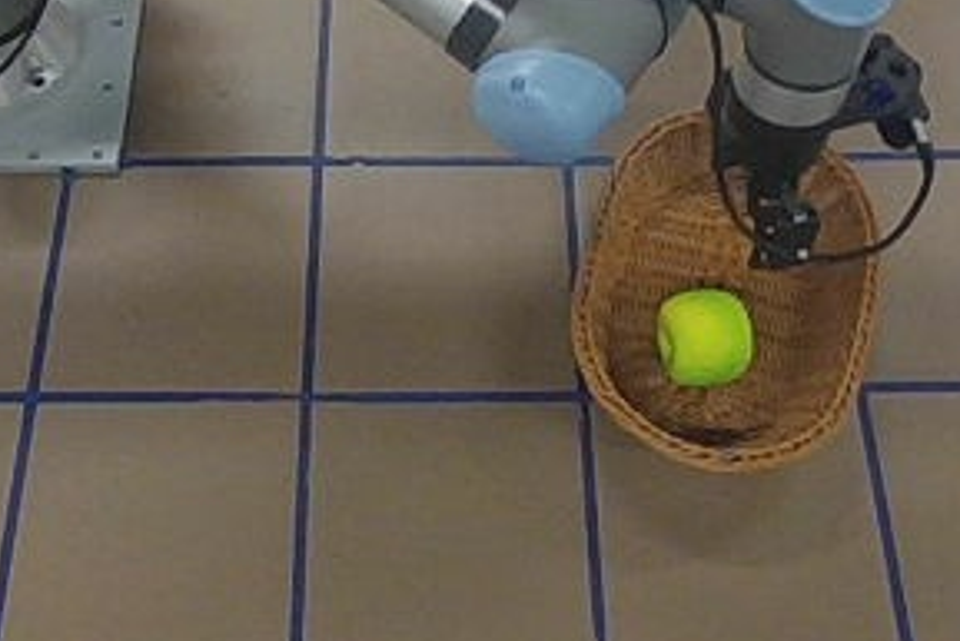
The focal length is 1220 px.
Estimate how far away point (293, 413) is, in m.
1.056
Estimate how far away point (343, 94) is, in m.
1.223
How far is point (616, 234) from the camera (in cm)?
109.3
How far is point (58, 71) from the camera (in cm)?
119.1
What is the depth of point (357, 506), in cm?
101.8
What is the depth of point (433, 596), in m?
0.980
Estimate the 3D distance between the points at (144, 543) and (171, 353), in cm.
16.9
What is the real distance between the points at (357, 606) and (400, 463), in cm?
12.2
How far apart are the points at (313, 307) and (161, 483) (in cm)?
20.4
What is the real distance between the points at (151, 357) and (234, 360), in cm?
7.4
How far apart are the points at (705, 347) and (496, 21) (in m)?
0.419
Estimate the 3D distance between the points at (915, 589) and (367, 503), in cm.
44.8
